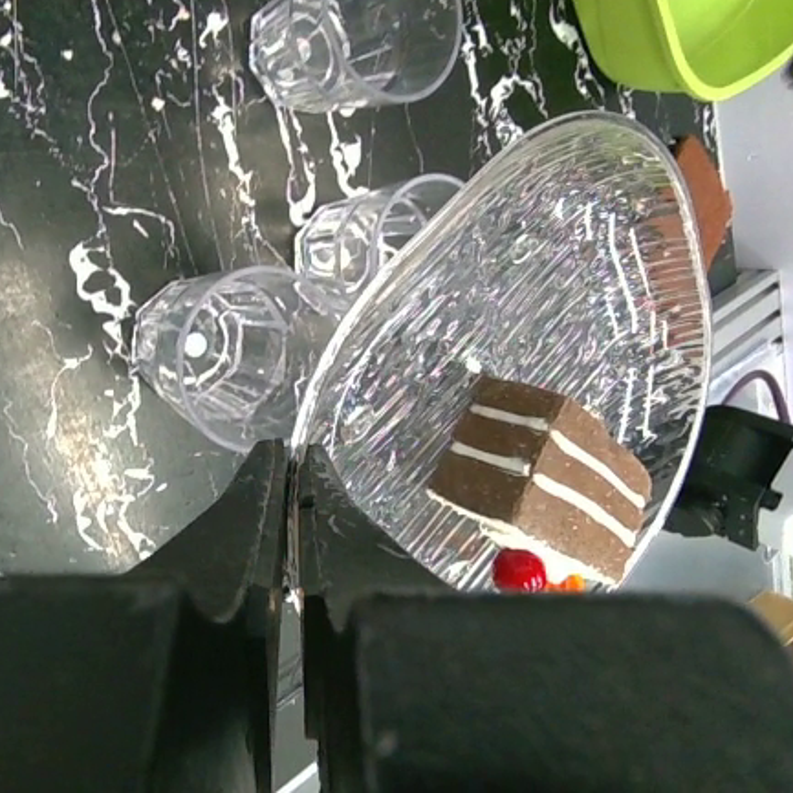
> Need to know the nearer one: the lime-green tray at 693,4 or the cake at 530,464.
The cake.
